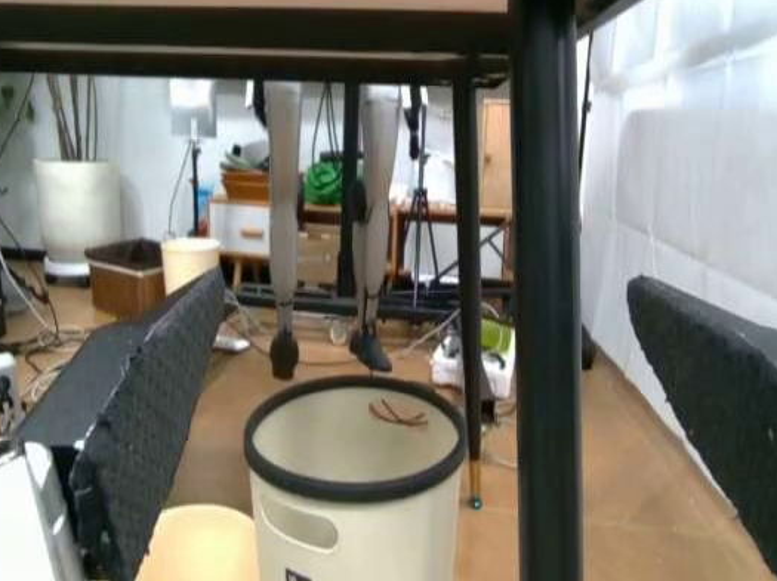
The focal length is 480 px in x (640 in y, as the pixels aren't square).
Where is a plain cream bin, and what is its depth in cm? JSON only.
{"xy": [352, 544], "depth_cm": 40.0}
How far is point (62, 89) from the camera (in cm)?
253.1
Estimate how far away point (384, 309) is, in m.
2.008
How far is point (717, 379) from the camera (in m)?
0.088
